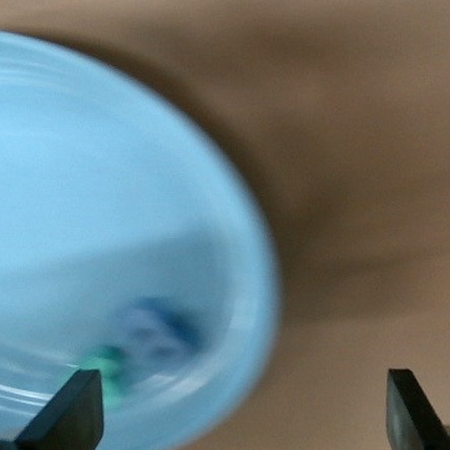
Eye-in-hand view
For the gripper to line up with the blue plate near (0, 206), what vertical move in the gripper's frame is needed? 5.7 cm up
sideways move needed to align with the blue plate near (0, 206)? 9.7 cm to the left
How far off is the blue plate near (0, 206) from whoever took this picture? ~18.6 cm
